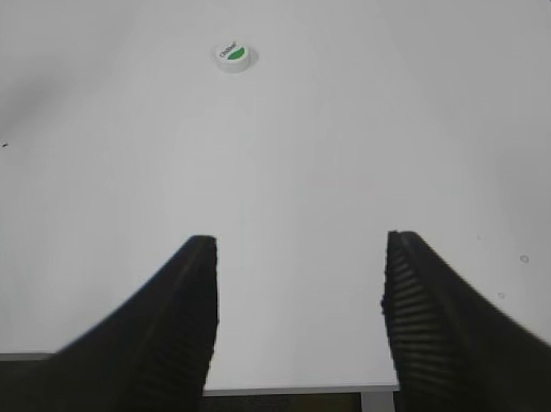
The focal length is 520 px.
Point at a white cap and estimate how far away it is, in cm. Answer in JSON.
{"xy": [232, 56], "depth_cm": 46.7}
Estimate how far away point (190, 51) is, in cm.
48.2
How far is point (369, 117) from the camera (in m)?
0.448
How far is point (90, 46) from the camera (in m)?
0.477
